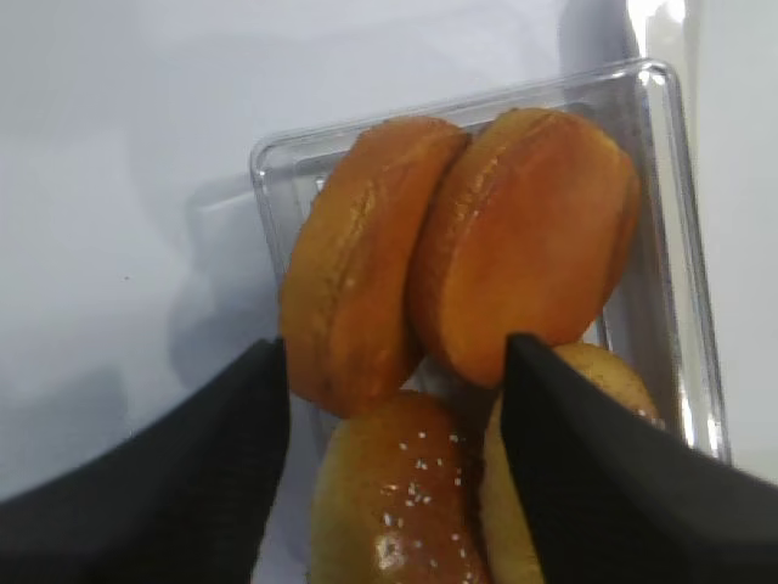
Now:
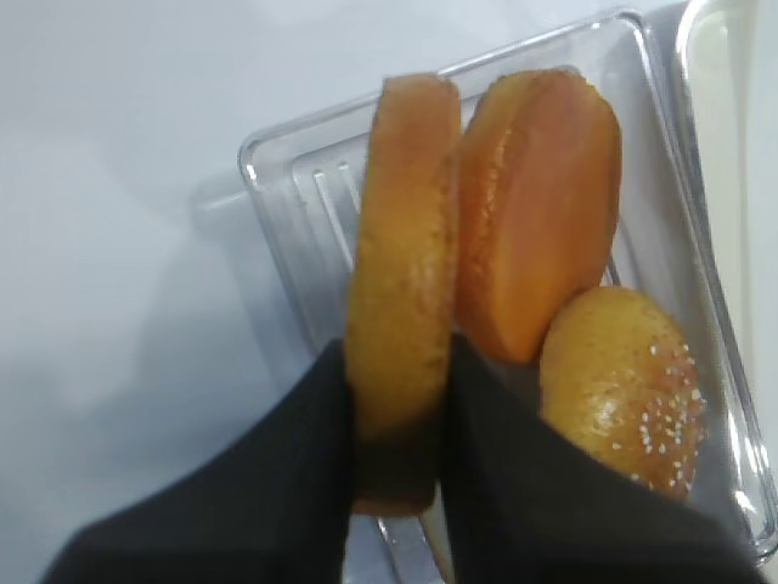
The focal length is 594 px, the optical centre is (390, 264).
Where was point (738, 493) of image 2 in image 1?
hidden
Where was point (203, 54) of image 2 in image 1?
out of view
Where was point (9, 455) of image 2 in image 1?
out of view
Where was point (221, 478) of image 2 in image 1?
on the gripper
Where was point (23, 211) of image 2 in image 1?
out of view
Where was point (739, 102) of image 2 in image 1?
[690, 57]
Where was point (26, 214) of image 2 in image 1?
out of view
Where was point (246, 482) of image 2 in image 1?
on the gripper
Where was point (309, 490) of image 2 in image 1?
on the gripper
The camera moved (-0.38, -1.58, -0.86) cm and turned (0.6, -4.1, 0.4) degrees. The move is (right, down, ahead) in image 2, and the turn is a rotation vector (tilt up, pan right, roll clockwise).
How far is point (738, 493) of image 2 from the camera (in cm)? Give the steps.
In image 1: hidden, so can't triangulate
Depth by eye ≈ 24.4 cm
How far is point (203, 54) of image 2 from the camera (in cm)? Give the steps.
In image 1: out of view, so can't triangulate
Depth by eye ≈ 23.2 cm
